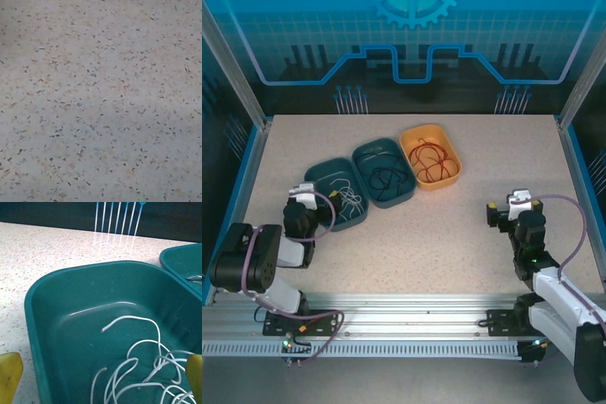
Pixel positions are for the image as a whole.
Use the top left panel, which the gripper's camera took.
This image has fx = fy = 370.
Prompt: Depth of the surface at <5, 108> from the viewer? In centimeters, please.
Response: Roughly 28.2cm.

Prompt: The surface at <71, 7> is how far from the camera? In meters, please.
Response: Roughly 0.378m.

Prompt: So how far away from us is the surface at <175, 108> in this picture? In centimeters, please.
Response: Roughly 29.2cm.

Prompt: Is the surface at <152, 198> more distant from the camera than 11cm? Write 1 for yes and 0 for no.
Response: 1

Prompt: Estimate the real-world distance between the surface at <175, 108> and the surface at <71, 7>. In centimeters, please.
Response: Roughly 16.0cm.

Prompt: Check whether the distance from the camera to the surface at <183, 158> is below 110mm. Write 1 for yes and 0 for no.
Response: 0

